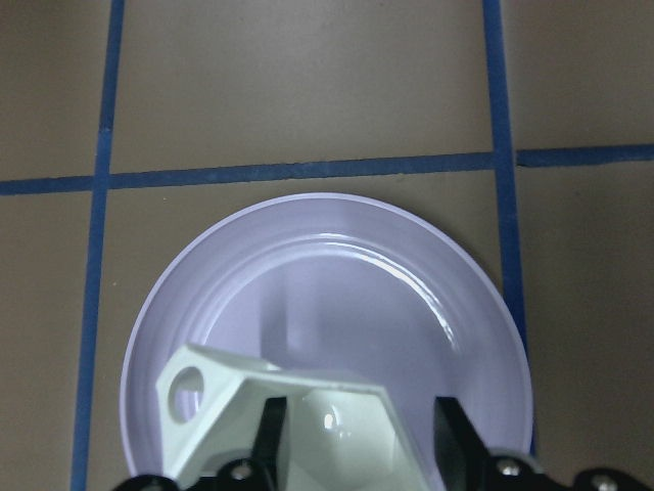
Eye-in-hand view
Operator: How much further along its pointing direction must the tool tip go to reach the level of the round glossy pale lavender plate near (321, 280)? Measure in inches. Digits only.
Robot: 3.8
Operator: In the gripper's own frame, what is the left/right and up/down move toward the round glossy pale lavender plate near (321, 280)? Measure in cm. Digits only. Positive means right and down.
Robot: [-1.7, -3.0]
